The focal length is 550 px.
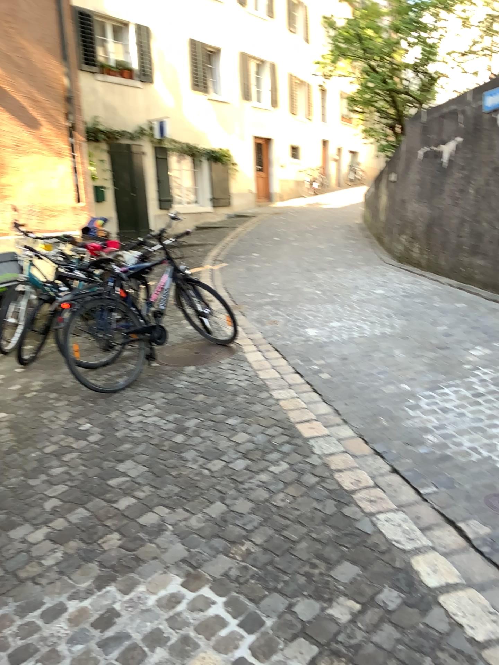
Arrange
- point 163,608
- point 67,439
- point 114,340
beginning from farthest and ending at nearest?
point 114,340 > point 67,439 > point 163,608

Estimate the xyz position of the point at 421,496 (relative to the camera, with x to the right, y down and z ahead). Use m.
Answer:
(0.75, 0.73, 2.44)

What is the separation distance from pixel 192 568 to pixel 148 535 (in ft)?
1.04

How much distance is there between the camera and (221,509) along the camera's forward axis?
245 centimetres

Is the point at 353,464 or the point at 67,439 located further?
the point at 67,439

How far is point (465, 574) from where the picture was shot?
1.94 m

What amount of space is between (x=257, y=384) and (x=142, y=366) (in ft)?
3.50

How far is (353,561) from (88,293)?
2.87m

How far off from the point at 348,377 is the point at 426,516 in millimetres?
1757

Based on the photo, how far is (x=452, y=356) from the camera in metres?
4.31

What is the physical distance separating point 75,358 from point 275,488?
6.61 ft

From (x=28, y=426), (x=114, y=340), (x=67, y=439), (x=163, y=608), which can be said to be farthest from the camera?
(x=114, y=340)

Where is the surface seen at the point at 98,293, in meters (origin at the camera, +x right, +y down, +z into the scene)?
(-1.14, -0.28, 4.14)

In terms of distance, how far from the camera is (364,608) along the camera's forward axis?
1.81m

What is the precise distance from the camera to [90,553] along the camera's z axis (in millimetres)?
2260

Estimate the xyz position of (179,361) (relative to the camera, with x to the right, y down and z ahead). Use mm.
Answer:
(-592, 254, 4605)

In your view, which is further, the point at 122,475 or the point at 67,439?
the point at 67,439

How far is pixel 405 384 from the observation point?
3.78m

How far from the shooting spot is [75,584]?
2090 mm

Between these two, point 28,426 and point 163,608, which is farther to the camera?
point 28,426

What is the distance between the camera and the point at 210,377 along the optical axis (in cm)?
419

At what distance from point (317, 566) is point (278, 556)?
16 cm

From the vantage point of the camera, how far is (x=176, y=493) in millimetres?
2615
